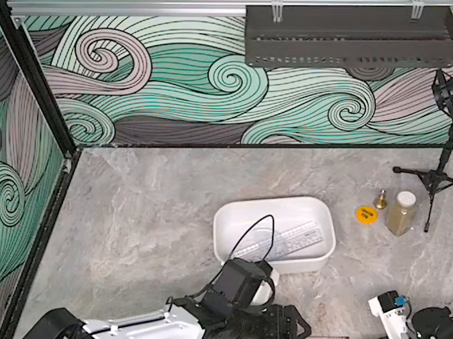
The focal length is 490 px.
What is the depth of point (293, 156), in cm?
122.6
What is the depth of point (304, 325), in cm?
84.0
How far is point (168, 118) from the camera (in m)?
1.24
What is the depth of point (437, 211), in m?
1.11
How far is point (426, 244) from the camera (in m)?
1.05
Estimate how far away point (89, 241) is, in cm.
105.6
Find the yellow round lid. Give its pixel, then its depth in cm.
(364, 214), 109.9 cm
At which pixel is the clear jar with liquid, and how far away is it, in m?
(401, 216), 1.005 m
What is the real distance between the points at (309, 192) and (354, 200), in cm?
10.8
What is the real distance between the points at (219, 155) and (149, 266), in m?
0.34
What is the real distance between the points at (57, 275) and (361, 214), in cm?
65.9
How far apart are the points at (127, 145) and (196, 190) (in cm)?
26.7
